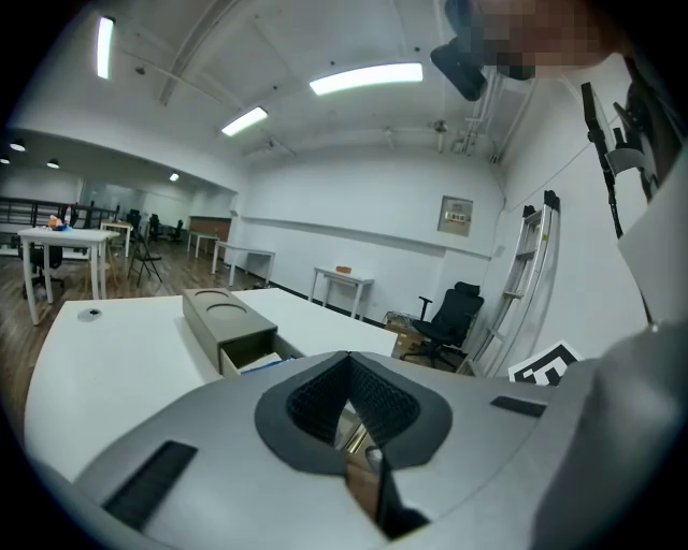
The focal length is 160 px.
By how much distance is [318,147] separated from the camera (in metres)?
2.86

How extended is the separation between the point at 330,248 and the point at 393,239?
1132mm

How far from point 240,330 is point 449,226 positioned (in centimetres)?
260.4

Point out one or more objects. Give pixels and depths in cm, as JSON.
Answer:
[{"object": "box", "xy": [220, 321], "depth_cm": 23.5}]

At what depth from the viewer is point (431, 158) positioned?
2119 millimetres

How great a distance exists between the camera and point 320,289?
3002 mm

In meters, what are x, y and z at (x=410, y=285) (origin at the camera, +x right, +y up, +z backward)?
(0.969, -0.188, -2.396)

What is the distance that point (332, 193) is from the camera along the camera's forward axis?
2.81 meters

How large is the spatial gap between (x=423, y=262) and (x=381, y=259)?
651mm

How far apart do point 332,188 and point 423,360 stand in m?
3.06

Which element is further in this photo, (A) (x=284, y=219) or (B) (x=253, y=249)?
(A) (x=284, y=219)

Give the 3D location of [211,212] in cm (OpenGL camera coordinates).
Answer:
(-457.1, 205.9, -438.5)

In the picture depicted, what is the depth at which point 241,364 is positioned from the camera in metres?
0.22

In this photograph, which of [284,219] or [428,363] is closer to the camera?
[428,363]

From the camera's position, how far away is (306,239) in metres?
3.13

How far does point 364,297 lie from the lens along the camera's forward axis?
268.4 centimetres

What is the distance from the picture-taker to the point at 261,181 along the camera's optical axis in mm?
3596

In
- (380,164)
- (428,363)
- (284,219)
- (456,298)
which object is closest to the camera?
(428,363)
